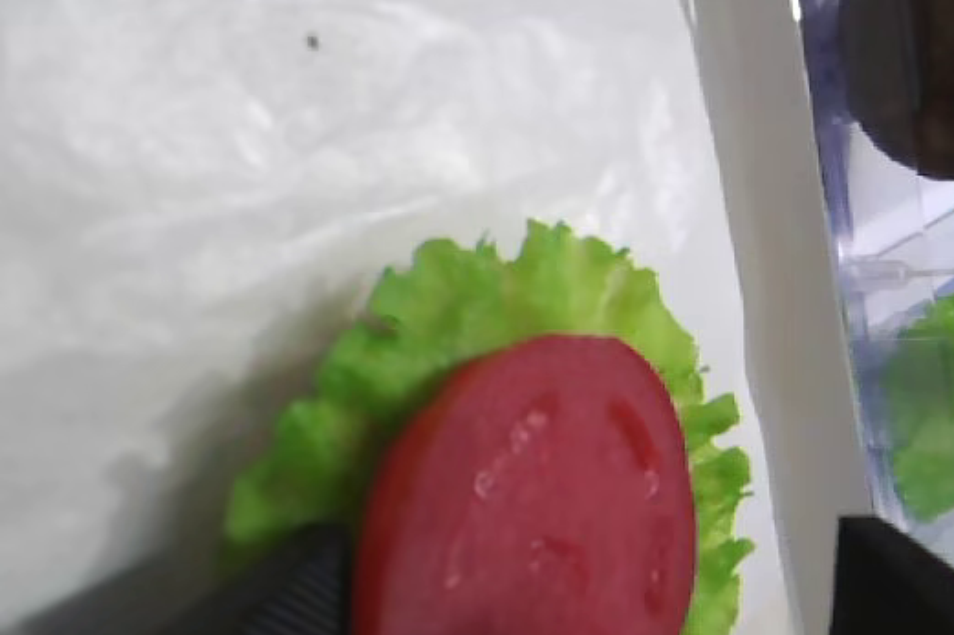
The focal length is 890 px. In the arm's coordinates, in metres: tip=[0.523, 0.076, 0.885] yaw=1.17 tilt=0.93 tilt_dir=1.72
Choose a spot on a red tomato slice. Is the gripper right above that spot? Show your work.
Red tomato slice: at (526, 573)
Going straight down, the gripper lands at: (474, 565)
Offset right in the picture ~ 0.012 m
Offset up in the picture ~ -0.003 m
Picture right, in the arm's axes = (cos(yaw), sin(yaw)) = (cos(1.17), sin(1.17)) = (0.390, 0.921)
Picture up, in the arm's axes = (-sin(yaw), cos(yaw)) = (-0.921, 0.390)
Move = offset right * picture right + offset up * picture up = 0.012 * (0.390, 0.921) + (-0.003) * (-0.921, 0.390) = (0.007, 0.010) m
Target = tip + move = (0.523, 0.076) + (0.007, 0.010) = (0.530, 0.086) m
Length of the move = sqrt(0.007**2 + 0.010**2) = 0.012 m
Lined up (within 0.02 m)? 0.012 < 0.02, so yes
